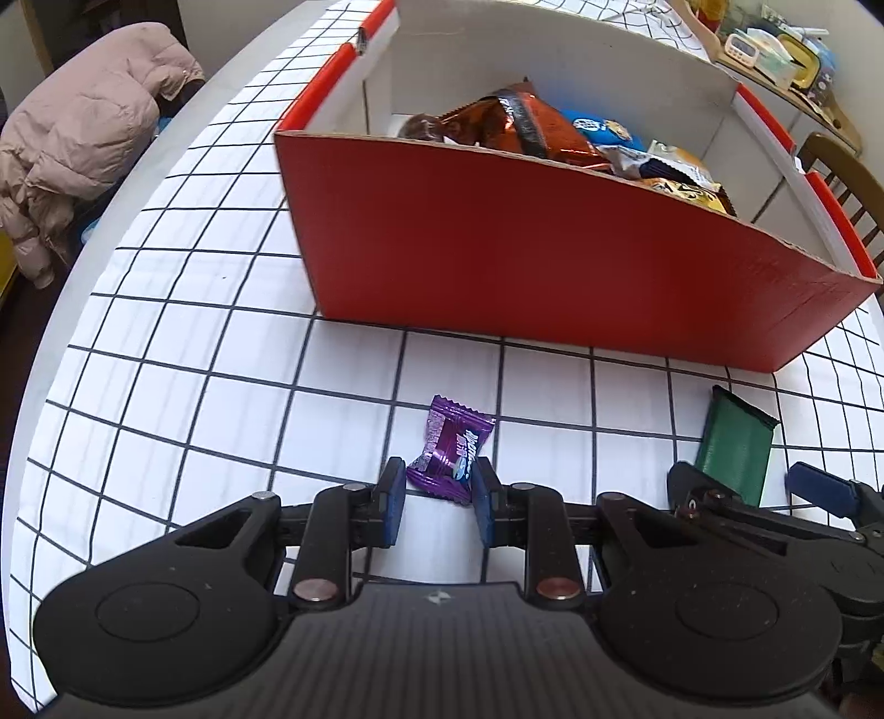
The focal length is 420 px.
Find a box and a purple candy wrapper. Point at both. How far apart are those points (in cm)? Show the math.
Box: at (412, 233), depth: about 13.8 cm
Purple candy wrapper: at (458, 430), depth: about 17.2 cm
Offset across the image: about 7.4 cm
Depth offset = 17.2 - 13.8 = 3.4 cm
Total distance = sqrt(offset across the image^2 + depth offset^2) = sqrt(7.4^2 + 3.4^2) = 8.1 cm
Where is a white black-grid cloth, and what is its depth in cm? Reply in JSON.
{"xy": [204, 385], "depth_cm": 18.0}
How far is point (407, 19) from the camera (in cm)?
21.1
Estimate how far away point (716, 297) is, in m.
0.143
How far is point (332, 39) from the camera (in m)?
0.375
